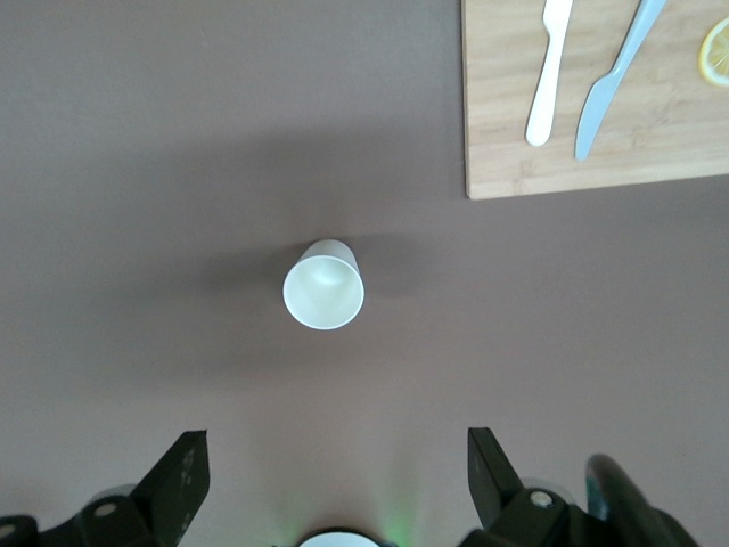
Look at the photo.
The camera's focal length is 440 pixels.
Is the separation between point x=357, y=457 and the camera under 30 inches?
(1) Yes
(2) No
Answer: (1)
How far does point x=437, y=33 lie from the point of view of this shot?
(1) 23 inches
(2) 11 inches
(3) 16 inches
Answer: (3)
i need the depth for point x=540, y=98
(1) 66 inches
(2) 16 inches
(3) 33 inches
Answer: (2)
